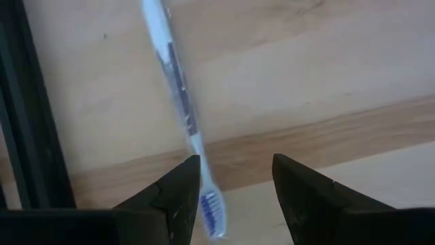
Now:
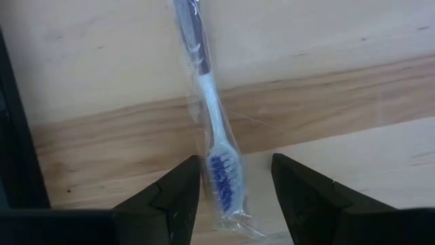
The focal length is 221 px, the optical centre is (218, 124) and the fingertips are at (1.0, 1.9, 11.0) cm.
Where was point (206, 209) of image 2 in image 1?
[197, 234]
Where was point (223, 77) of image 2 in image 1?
[208, 135]
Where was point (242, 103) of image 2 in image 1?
[222, 153]
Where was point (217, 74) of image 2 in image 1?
[202, 134]
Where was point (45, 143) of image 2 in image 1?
[79, 187]
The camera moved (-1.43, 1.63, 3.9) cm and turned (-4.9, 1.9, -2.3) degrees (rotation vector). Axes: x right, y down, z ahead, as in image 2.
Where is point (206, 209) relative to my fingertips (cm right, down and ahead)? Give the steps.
In image 1: (197, 234)
Lens distortion: small, but there's too little parallax to triangulate reliably
Depth ≈ 10.8 cm
Right of the camera = (x − centre x) × depth / focal length = (206 − 218) × 10.8 / 221 = -0.6 cm
Down from the camera = (y − centre y) × depth / focal length = (209 − 124) × 10.8 / 221 = 4.2 cm
From the fingertips = (right, down, depth) − fingertips = (-0.6, 4.2, 10.8) − (1.0, 1.9, 11.0) = (-1.6, 2.3, -0.2) cm
Would the fingertips close on that exact spot? no
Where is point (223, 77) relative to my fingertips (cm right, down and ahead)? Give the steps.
In image 1: (208, 135)
Lens distortion: small
Without the rotation = (208, 135) rotated by (4.9, -1.9, 2.3) degrees = (201, 116)
Parallax in y = 116 − 77 = 39 px
Pixels from centre = 116 − 124 = -8 px
Depth = (focal length × move down − pixels from centre × move ahead) / parallax = (221 × 1.63 − (-8) × 3.9) / 39 = (360.23 − (-31.2)) / 39 = 391.43 / 39 = 10.0 cm
Right of the camera = (x − centre x) × depth / focal length = (223 − 218) × 10.0 / 221 = 0.2 cm
Down from the camera = (y − centre y) × depth / focal length = (77 − 124) × 10.0 / 221 = -2.1 cm
From the fingertips = (right, down, depth) − fingertips = (0.2, -2.1, 10.0) − (1.0, 1.9, 11.0) = (-0.8, -4.0, -1.0) cm
Would the fingertips close on that exact spot? no
